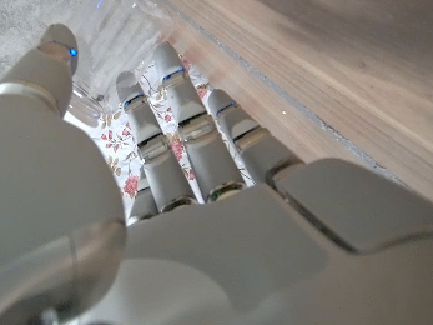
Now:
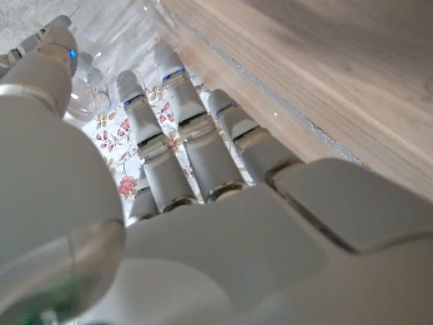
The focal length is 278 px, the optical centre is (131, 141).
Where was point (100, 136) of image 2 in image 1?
[105, 136]
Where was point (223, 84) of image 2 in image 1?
[230, 83]
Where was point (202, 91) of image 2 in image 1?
[208, 91]
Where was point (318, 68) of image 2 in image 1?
[331, 65]
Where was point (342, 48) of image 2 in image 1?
[358, 44]
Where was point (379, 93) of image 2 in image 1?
[397, 90]
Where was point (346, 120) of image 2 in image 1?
[359, 118]
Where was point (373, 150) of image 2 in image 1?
[388, 149]
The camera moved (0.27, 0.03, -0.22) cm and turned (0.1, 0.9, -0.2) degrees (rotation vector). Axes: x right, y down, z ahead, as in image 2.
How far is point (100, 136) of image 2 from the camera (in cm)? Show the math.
Match in image 1: (105, 136)
Lens distortion: small
With the camera's turn undone = (105, 136) rotated by (-0.1, -0.9, 0.2) degrees = (101, 136)
Parallax in x = 101 - 100 = 1 px, too small to triangulate
Depth by eye: about 78.9 cm
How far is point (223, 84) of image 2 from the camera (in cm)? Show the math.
Match in image 1: (230, 83)
Lens distortion: small, but non-square pixels can throw off triangulation
Depth by eye: about 44.1 cm
